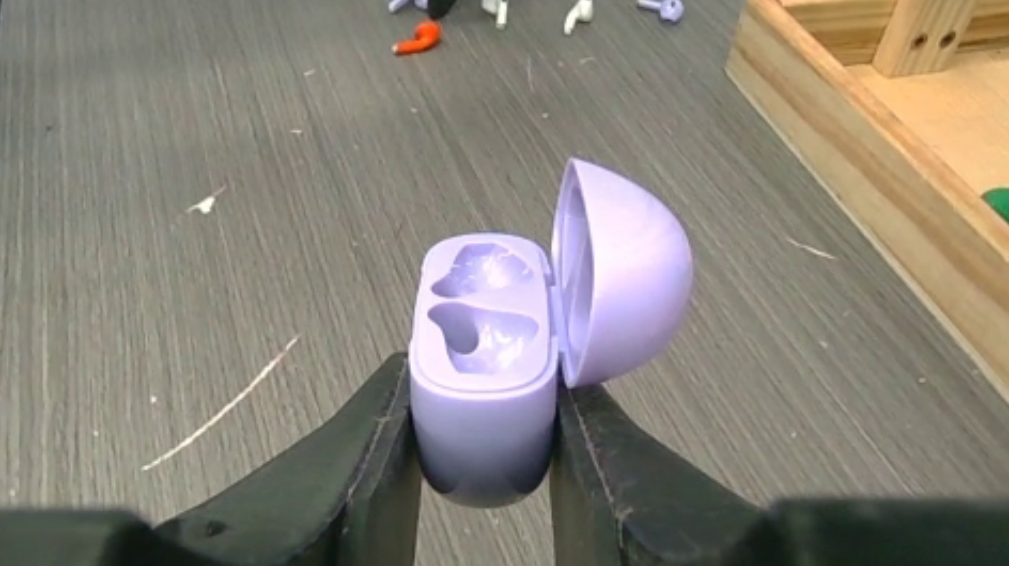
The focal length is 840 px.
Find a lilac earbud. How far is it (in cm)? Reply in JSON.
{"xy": [672, 9], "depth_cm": 54.8}
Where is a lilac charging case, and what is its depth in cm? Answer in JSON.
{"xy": [505, 317], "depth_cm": 12.1}
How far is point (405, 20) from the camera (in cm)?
52.8
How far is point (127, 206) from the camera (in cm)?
39.3
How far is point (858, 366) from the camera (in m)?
0.357
